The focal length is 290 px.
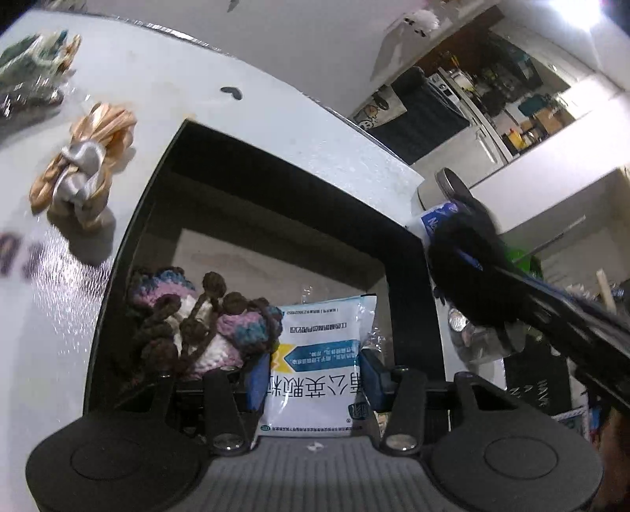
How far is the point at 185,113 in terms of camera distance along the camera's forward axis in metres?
0.222

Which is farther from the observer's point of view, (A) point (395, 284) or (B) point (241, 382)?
(A) point (395, 284)

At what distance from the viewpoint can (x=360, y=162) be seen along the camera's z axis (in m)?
0.373

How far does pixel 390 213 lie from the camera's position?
0.363 metres

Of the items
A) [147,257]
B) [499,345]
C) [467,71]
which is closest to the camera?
[147,257]

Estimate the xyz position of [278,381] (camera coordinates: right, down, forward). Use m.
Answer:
(-0.018, 0.046, 0.139)

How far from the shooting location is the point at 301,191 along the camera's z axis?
0.185 meters

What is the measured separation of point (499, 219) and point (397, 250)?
1597mm

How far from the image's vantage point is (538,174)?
4.028 ft

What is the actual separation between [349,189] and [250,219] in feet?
0.544

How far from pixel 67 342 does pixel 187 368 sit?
8.2cm

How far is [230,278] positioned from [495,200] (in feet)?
5.917

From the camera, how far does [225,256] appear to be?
194 millimetres

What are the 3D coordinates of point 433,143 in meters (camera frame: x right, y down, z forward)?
(0.528, -0.636, 1.111)

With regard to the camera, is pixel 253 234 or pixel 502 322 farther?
pixel 253 234

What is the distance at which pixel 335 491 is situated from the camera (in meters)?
0.046

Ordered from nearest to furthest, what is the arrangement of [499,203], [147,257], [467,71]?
[147,257]
[499,203]
[467,71]

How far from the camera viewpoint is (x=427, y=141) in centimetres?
109.9

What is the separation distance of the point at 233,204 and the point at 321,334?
0.351 feet

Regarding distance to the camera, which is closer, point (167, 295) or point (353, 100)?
point (167, 295)

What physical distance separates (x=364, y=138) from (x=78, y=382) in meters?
0.462

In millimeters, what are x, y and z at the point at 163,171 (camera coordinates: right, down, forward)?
(-79, -61, 130)

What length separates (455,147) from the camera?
1.848 m
